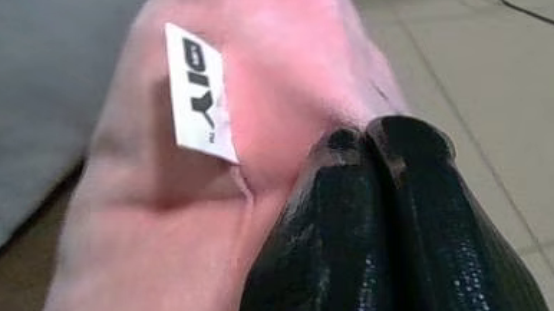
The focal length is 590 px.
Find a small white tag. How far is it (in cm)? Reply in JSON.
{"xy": [200, 92], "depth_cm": 12.6}
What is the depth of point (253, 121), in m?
0.122
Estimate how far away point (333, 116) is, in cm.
11.6
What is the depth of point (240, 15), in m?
0.142
